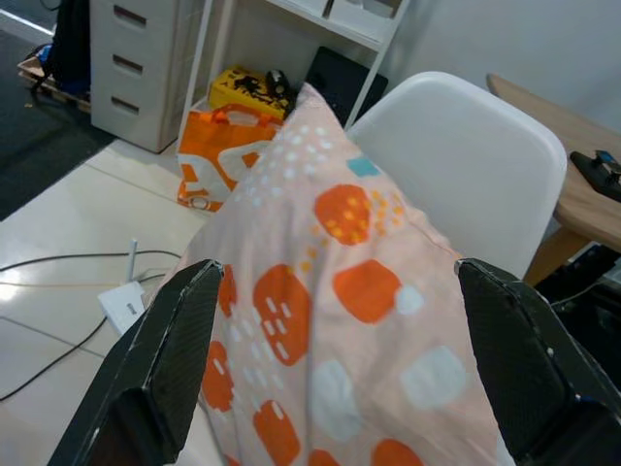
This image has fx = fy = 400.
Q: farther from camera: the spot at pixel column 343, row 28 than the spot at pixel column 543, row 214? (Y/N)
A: Y
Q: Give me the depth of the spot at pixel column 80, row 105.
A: 51.1 inches
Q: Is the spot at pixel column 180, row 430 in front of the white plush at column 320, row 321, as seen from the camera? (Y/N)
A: no white plush in this image
